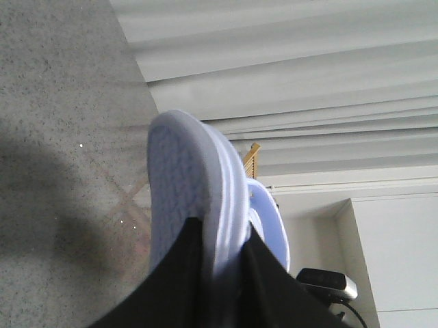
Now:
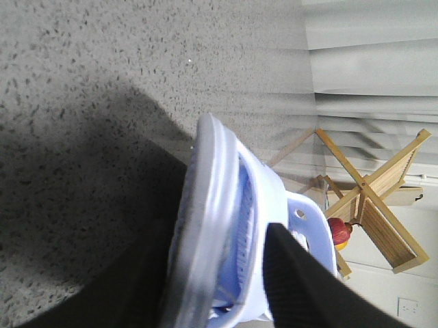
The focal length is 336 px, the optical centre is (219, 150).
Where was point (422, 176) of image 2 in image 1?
[271, 187]
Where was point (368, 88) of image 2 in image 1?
[205, 113]
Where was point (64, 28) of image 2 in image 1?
out of view
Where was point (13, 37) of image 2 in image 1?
out of view
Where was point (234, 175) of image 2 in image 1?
moved
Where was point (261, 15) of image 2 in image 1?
[69, 41]
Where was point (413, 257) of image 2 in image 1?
hidden
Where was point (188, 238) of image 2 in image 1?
moved
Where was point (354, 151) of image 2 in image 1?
hidden
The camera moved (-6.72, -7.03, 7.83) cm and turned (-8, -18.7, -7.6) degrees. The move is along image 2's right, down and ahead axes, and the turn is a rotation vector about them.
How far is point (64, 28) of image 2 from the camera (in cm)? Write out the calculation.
Match in image 1: out of view, so can't triangulate
Depth by eye: about 13.4 cm
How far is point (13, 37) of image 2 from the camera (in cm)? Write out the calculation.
Match in image 1: out of view, so can't triangulate
Depth by eye: about 11.5 cm
